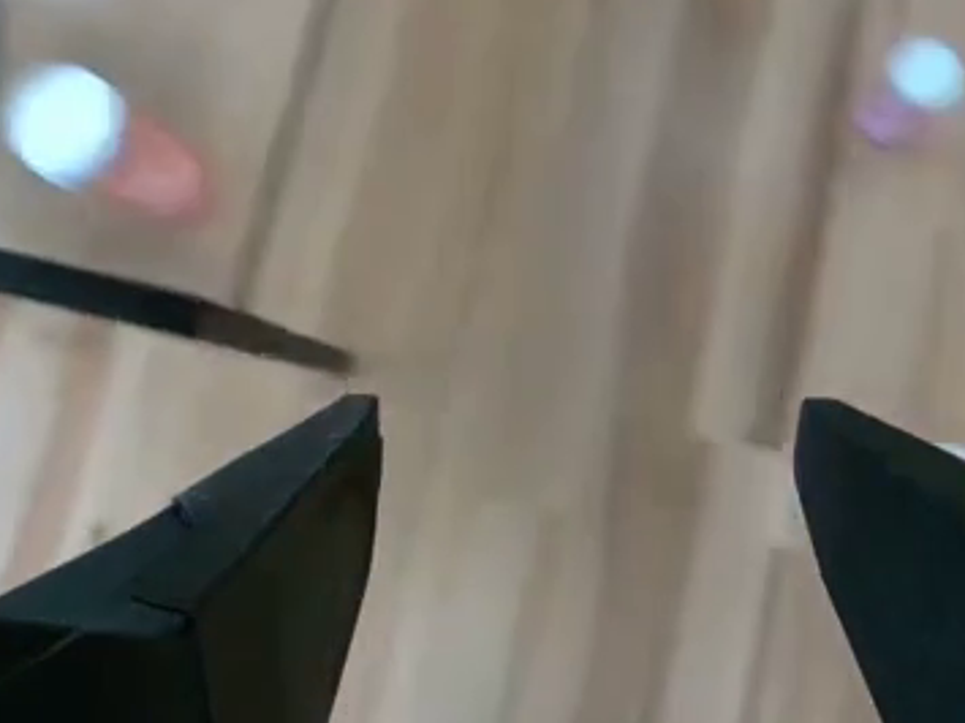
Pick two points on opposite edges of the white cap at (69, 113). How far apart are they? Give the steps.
Real size ≈ 2.7 cm
Endpoints: (34, 172), (93, 74)
Size in pixels = √((93 − 34)² + (172 − 74)²) = 114 px
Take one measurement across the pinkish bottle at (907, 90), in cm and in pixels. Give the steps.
Real size ≈ 2.8 cm
Endpoints: (887, 70), (937, 120)
Size in pixels = √((937 − 887)² + (120 − 70)²) = 71 px
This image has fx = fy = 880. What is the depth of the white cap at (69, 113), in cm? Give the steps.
Distance = focal length × real size / size in pixels = 880 × 2.7 / 114 = 20.8 cm
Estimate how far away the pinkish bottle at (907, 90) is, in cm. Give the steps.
Distance = focal length × real size / size in pixels = 880 × 2.8 / 71 = 34.7 cm
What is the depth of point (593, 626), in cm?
38.1
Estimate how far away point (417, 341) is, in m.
0.405
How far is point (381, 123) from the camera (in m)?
0.422
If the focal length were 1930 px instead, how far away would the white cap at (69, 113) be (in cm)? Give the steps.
Distance = focal length × real size / size in pixels = 1930 × 2.7 / 114 = 45.7 cm
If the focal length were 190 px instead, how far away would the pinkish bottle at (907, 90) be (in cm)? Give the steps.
Distance = focal length × real size / size in pixels = 190 × 2.8 / 71 = 7.5 cm
